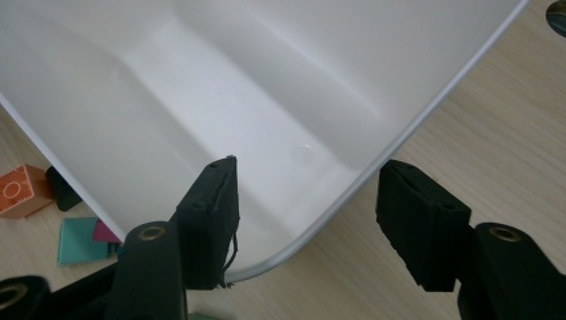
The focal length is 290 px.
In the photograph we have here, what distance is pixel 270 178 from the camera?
23.4 centimetres

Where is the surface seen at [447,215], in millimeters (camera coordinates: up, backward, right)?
(-13, -69, 39)

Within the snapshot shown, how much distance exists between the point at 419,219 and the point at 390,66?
0.174 m

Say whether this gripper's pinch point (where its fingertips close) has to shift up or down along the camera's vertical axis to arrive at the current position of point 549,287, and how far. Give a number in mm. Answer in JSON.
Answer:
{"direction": "down", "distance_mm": 16}

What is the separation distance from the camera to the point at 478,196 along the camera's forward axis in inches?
8.92

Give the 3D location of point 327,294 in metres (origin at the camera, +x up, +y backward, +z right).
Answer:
(-0.098, -0.211, 0.033)

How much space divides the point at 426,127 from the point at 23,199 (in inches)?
13.20

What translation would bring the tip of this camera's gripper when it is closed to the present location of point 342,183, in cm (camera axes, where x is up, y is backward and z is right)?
(-1.2, -11.5, 3.8)

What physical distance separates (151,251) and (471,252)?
7.2 centimetres

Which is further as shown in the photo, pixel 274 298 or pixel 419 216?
pixel 274 298

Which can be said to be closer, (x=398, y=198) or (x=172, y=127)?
(x=398, y=198)

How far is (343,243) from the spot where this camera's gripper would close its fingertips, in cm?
12.9

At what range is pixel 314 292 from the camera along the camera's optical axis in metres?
0.211

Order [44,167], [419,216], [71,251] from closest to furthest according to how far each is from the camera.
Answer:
[419,216] < [71,251] < [44,167]

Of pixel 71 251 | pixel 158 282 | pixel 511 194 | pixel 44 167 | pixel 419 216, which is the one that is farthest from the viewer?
pixel 44 167

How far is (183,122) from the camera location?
254mm

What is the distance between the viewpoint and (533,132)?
9.49 inches

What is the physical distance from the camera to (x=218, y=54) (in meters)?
0.274

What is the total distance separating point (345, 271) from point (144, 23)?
10.70 inches

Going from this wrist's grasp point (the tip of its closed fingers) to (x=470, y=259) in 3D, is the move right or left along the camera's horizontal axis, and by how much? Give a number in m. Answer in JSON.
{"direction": "right", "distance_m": 0.035}

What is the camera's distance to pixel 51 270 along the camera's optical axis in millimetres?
227

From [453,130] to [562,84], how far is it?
0.359 ft

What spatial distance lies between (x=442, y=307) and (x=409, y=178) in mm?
173

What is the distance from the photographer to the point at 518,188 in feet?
0.745

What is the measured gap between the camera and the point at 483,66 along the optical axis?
265 millimetres

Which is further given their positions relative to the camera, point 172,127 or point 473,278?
point 172,127

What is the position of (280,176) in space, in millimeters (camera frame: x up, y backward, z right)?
(-14, -234, -1)
